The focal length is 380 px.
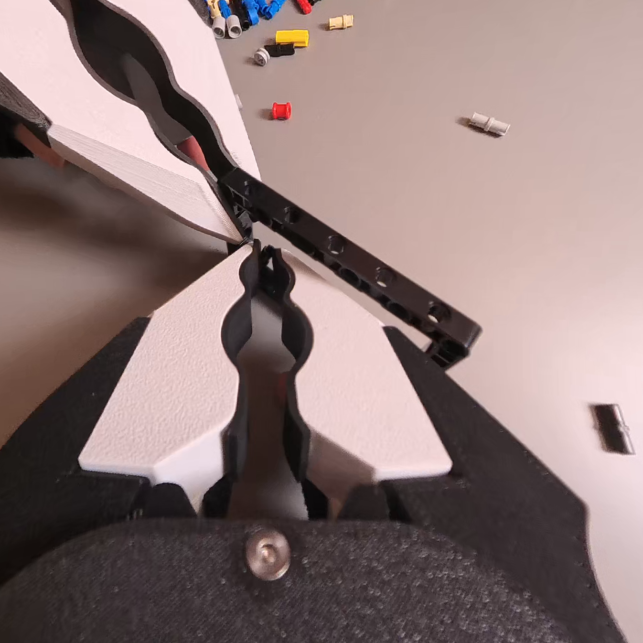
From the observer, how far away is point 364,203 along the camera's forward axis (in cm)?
17.0

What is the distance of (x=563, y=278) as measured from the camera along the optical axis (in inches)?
6.40

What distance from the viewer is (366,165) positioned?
0.174m

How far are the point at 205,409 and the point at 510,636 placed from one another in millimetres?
52

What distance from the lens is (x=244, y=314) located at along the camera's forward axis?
101 mm

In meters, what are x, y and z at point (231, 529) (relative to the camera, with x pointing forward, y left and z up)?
(0.054, 0.013, -0.027)

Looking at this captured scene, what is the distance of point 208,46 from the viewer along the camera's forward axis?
11.2 centimetres

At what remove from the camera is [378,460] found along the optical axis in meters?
0.069

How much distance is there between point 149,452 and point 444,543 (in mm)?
46

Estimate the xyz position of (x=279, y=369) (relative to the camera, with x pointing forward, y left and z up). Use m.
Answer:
(0.156, 0.019, -0.018)

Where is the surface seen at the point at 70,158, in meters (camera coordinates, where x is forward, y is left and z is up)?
(0.101, 0.076, 0.049)

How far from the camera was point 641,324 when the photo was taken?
0.521 feet

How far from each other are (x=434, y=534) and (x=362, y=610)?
17mm

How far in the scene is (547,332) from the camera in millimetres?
158

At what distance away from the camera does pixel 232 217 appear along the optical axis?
0.402ft

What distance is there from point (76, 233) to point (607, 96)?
0.821ft
